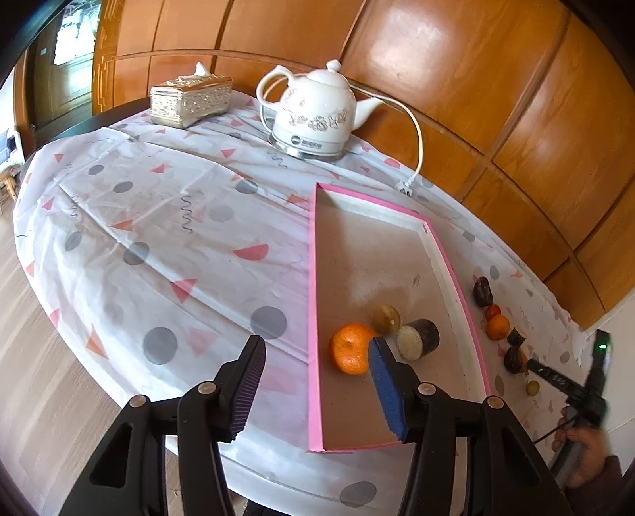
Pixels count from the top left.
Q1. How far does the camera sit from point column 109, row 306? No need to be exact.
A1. About 155 mm.

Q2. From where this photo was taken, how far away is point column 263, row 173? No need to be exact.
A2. About 330 mm.

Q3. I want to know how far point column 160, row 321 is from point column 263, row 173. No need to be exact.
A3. About 254 mm.

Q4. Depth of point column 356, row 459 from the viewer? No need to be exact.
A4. About 148 mm.

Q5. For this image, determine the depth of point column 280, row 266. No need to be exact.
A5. About 241 mm.

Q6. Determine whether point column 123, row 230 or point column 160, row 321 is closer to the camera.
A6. Point column 160, row 321.

